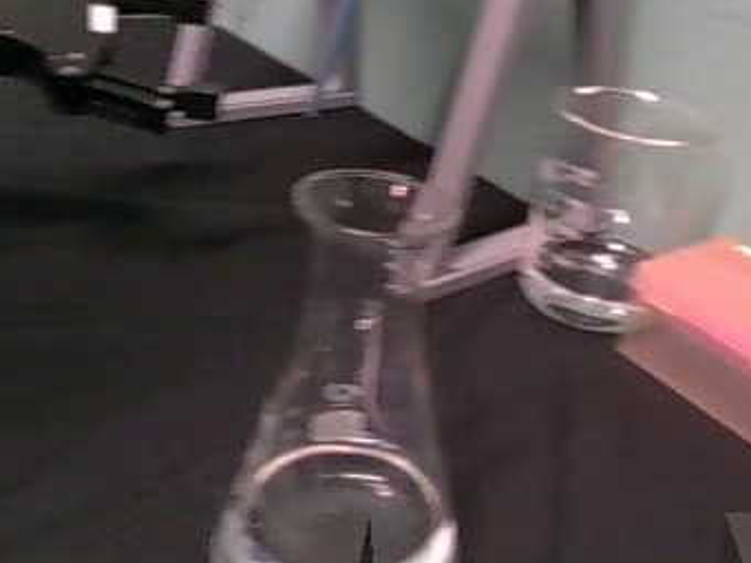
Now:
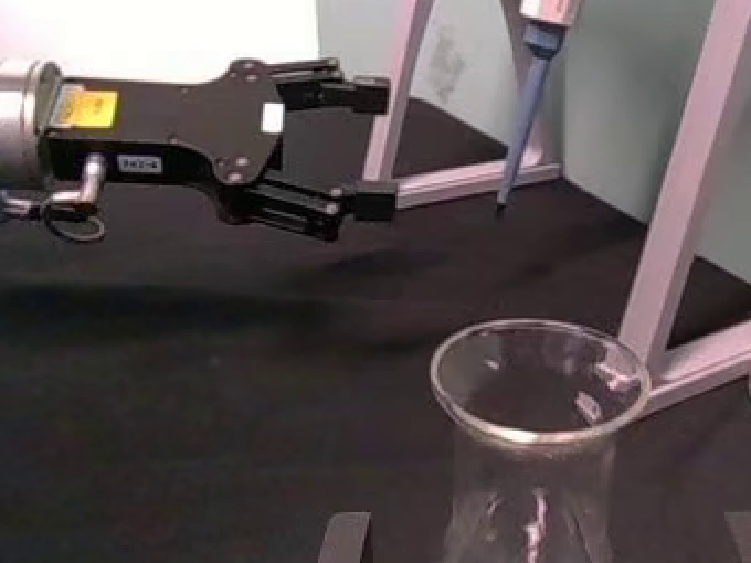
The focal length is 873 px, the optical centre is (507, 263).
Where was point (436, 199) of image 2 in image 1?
[240, 117]
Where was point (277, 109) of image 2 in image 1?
[106, 10]
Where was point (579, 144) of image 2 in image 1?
[373, 75]
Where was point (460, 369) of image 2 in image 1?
[316, 200]
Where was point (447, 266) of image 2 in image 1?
[254, 175]
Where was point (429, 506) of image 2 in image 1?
[253, 366]
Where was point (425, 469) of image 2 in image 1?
[247, 338]
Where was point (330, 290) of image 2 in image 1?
[142, 192]
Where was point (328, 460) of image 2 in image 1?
[156, 331]
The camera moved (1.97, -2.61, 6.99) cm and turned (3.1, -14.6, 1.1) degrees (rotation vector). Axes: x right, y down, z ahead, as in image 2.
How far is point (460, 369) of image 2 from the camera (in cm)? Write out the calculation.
In image 1: (316, 200)
Lens distortion: small
Corrected for the turn = (316, 200) rotated by (-3.1, 14.6, -1.1) degrees = (541, 250)
Disparity in y = 250 − 369 = -119 px
Pixels from centre = 250 − 263 = -13 px
Depth = (focal length × move down − pixels from centre × move ahead) ÷ disparity = (873 × (-2.61) − (-13) × 6.99) ÷ (-119) = (-2278.53 − (-90.87)) ÷ (-119) = -2187.66 ÷ (-119) = 18.4 cm
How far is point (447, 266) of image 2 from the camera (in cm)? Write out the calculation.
In image 1: (254, 175)
Lens distortion: small
Corrected for the turn = (254, 175) rotated by (-3.1, 14.6, -1.1) degrees = (483, 228)
Disparity in y = 228 − 266 = -38 px
Pixels from centre = 228 − 263 = -35 px
Depth = (focal length × move down − pixels from centre × move ahead) ÷ disparity = (873 × (-2.61) − (-35) × 6.99) ÷ (-38) = (-2278.53 − (-244.65)) ÷ (-38) = -2033.88 ÷ (-38) = 53.5 cm
